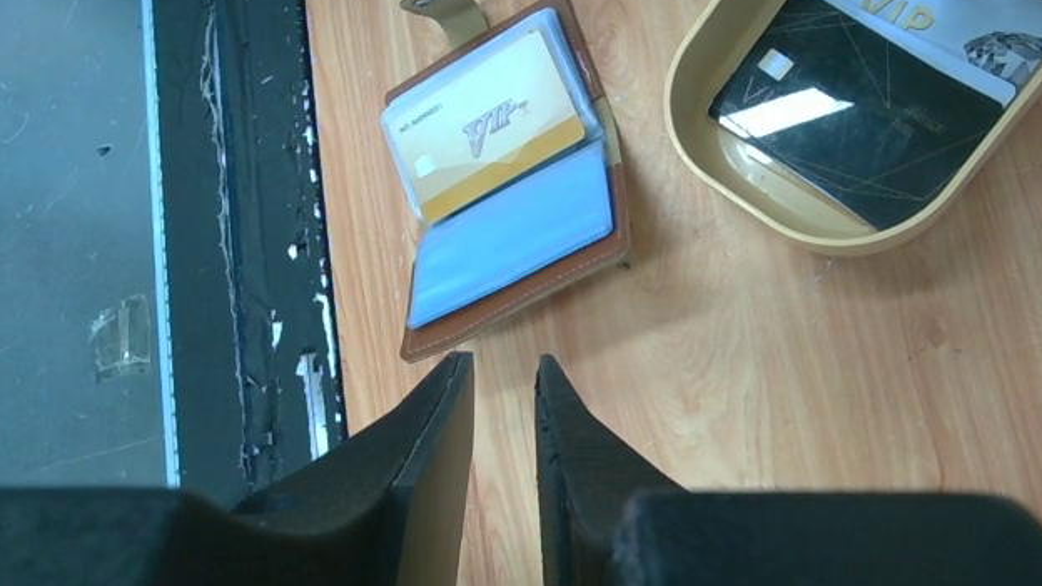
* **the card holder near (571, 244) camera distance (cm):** 26
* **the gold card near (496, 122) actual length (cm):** 9
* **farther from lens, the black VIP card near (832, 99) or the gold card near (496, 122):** gold card
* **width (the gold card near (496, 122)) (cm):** 5
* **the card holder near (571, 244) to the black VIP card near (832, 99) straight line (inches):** 4
